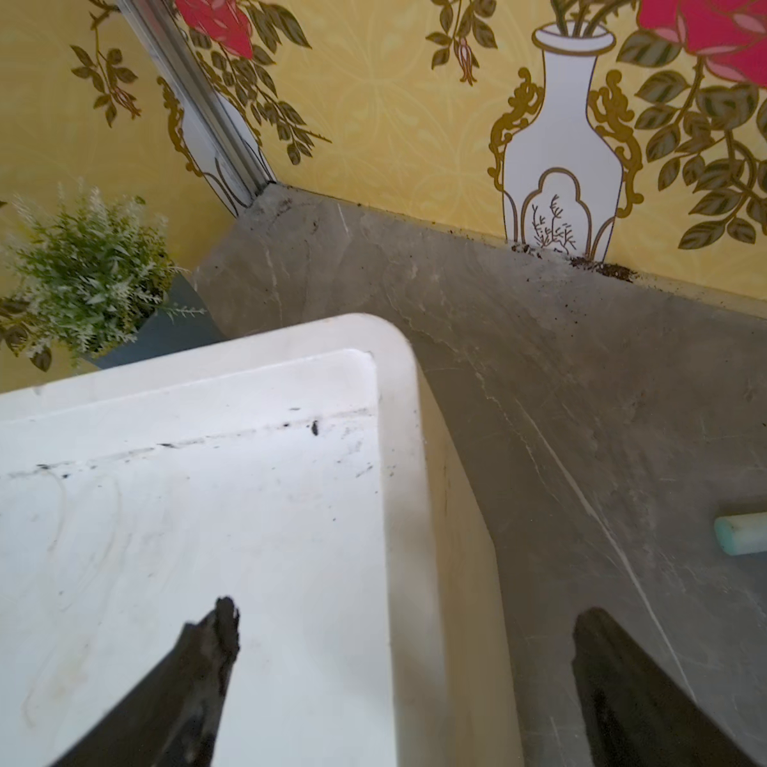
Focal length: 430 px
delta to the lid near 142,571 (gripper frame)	left by 0.104 meters / down by 0.052 meters / forward by 0.061 meters
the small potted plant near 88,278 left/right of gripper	left
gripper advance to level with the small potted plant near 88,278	0.295 meters
